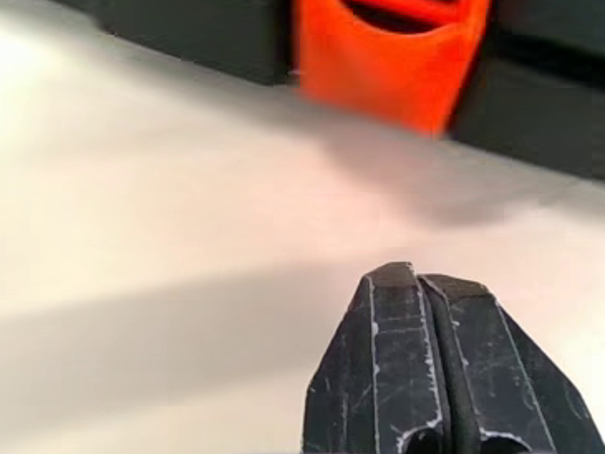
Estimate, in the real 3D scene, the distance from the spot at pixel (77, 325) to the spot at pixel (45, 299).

Around 0.3 inches.

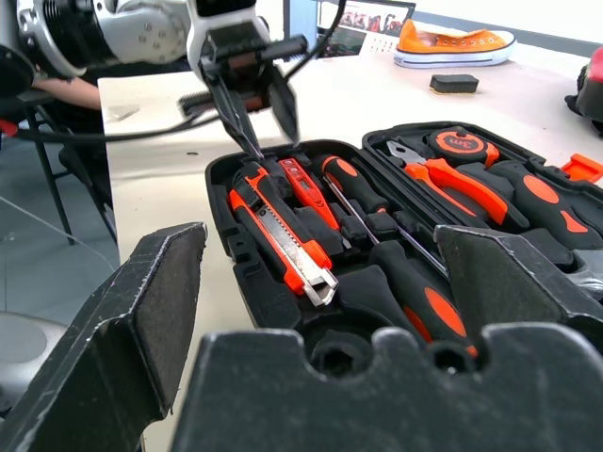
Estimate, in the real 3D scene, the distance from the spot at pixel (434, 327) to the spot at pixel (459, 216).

Around 4.0 inches.

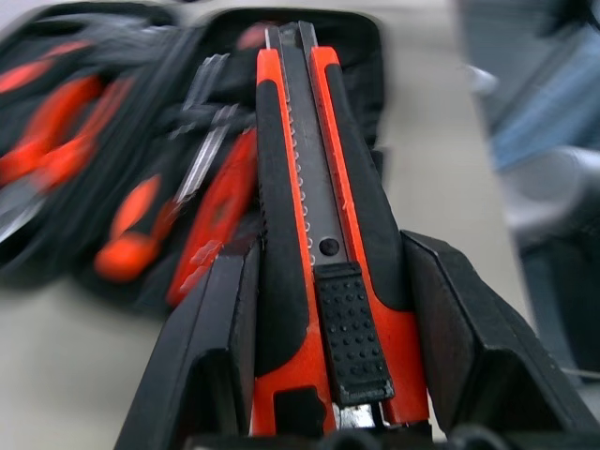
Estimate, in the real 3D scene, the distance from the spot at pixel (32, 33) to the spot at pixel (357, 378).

Around 13.5 inches.

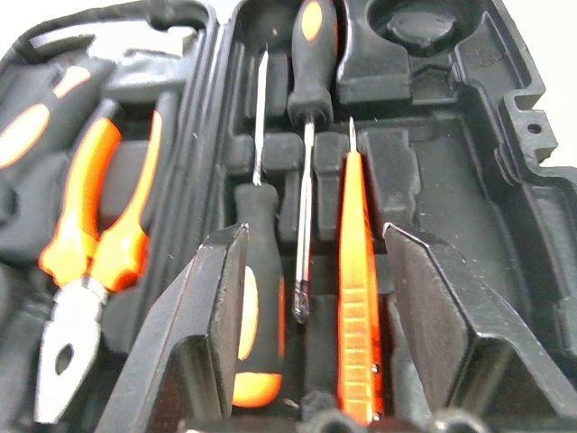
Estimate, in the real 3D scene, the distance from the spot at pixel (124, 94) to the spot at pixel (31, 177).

Around 2.4 inches.

